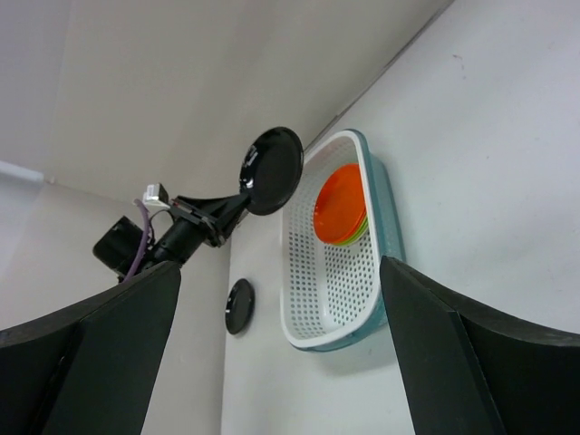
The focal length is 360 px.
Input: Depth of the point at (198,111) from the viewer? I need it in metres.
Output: Maybe 0.831 m.
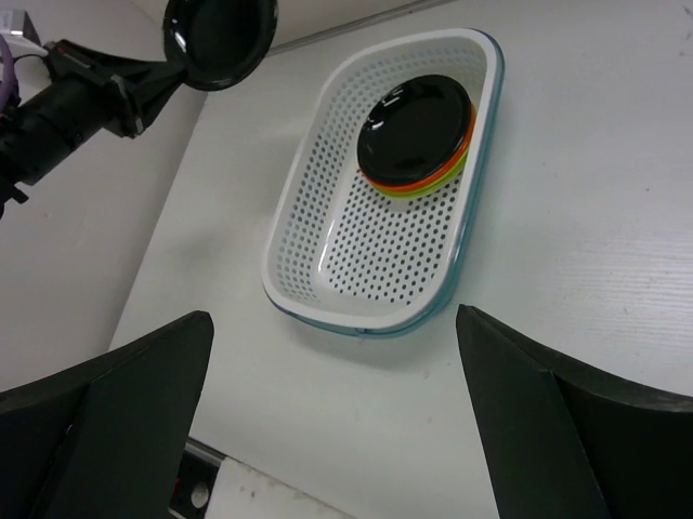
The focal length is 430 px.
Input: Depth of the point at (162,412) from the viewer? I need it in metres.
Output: Maybe 0.110 m.
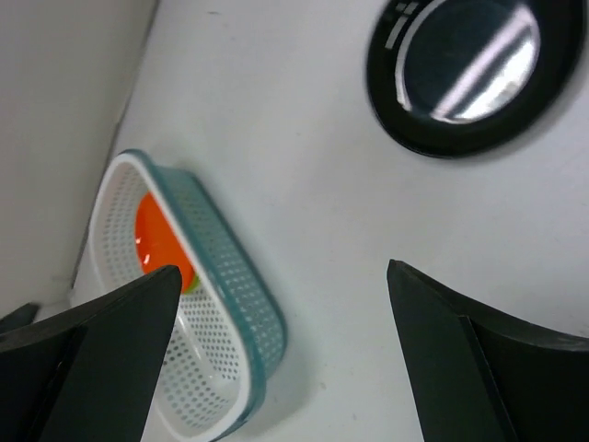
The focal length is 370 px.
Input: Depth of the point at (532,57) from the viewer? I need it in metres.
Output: Maybe 0.238 m.
